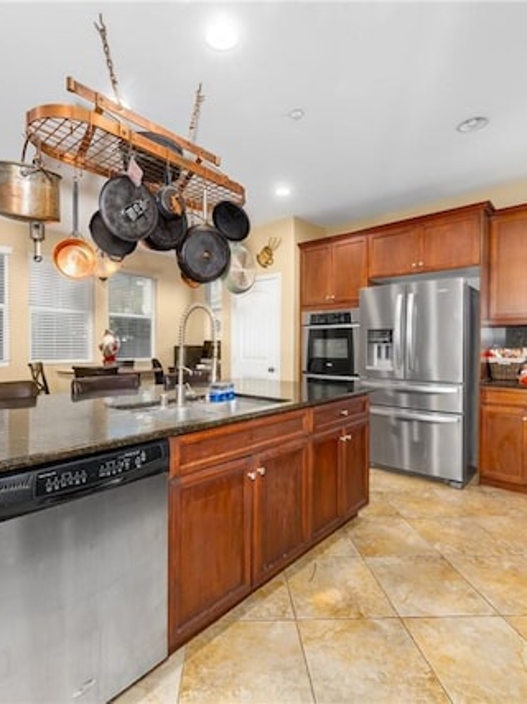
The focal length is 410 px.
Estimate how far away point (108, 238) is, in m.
2.18
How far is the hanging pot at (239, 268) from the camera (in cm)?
279.9
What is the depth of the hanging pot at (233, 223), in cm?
241.0
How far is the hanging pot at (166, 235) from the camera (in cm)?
214.8
